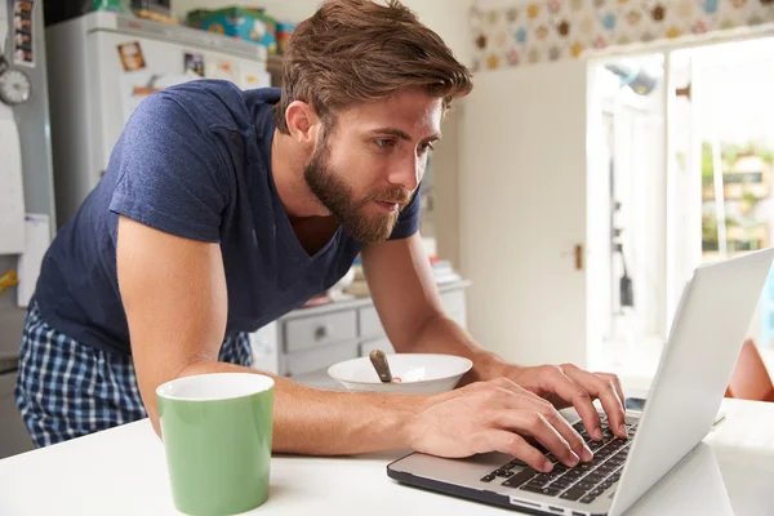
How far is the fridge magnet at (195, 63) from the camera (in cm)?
241.0
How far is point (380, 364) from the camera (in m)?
0.987
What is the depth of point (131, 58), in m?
2.230
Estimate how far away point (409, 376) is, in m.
1.021
